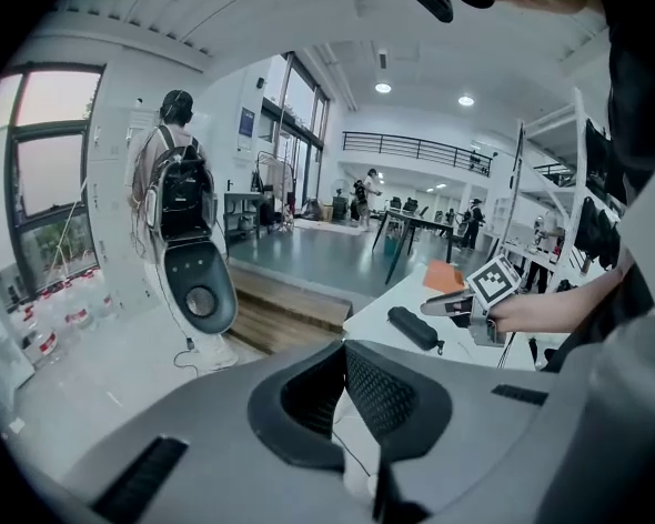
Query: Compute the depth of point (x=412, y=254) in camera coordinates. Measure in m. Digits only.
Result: 2.968
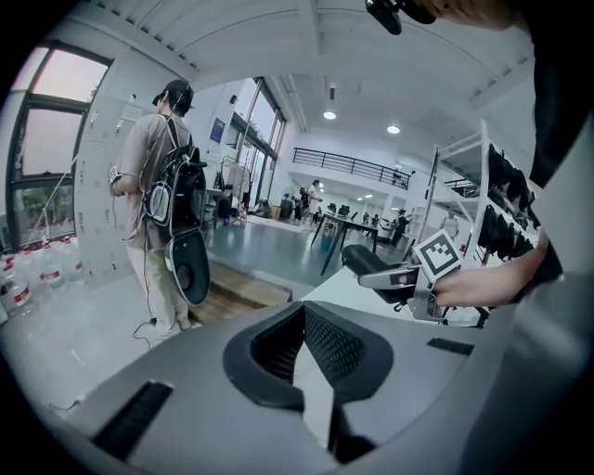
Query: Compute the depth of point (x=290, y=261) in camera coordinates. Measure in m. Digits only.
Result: 2.048
